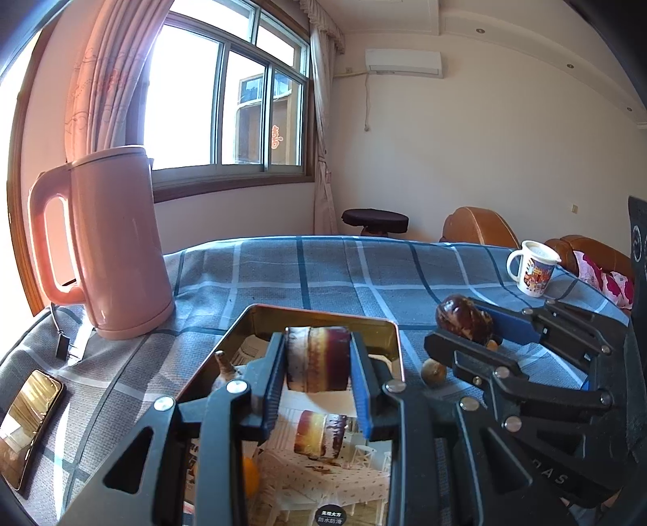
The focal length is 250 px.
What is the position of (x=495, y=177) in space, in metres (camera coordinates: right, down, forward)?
(1.770, -0.990, 1.825)

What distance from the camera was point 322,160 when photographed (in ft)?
7.317

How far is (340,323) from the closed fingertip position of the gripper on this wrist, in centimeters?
11.0

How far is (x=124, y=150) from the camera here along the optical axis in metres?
0.186

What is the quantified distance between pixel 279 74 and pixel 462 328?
2.252 metres

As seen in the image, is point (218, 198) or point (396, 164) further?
point (396, 164)

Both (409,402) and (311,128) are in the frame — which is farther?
(311,128)

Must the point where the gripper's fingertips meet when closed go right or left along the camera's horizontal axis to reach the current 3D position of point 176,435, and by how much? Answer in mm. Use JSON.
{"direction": "left", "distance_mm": 43}

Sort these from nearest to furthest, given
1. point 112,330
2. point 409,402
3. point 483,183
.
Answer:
point 409,402 → point 112,330 → point 483,183

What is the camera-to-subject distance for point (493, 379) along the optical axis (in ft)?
0.260

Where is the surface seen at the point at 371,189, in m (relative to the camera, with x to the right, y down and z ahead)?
(0.570, -0.904, 2.402)

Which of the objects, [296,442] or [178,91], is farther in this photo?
[178,91]

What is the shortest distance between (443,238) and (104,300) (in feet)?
7.580

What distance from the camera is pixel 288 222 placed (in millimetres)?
2041

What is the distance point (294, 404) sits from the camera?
0.188 metres

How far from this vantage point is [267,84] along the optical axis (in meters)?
1.420

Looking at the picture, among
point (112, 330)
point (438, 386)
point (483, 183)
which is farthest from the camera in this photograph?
point (483, 183)

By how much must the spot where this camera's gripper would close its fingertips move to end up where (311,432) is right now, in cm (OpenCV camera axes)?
(-0.2, 6.2, 0.2)

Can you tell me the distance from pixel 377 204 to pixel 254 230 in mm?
1388

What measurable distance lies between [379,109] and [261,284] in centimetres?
251.7

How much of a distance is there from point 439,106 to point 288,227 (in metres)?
1.946

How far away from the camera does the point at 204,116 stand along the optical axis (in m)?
1.090

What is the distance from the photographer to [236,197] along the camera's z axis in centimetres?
140.8

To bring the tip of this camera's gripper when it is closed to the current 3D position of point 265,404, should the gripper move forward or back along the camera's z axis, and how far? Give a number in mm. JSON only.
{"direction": "back", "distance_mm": 57}

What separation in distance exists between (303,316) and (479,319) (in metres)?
0.168

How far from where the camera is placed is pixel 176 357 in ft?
0.731

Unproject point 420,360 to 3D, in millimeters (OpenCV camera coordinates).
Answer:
(110, 88, 235)
